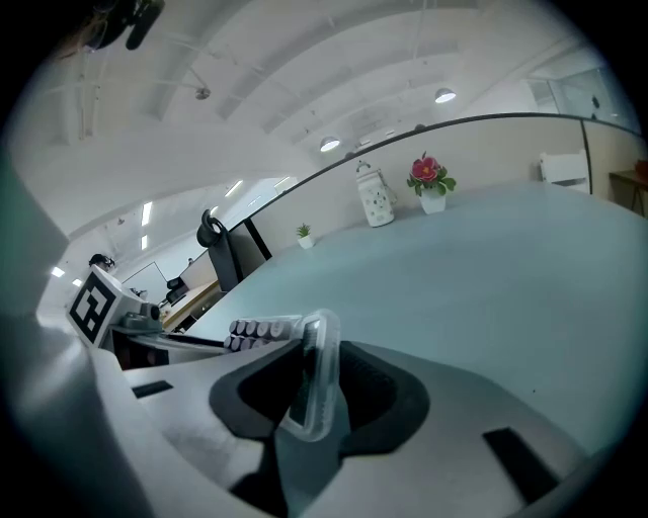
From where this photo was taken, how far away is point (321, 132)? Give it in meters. 3.753 meters
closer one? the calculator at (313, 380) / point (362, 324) the calculator at (313, 380)
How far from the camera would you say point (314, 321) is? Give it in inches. 4.3 inches
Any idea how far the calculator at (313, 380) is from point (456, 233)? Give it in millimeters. 317 millimeters
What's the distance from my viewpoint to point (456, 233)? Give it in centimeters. 22.6 centimeters
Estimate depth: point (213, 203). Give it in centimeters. 437.4 centimeters
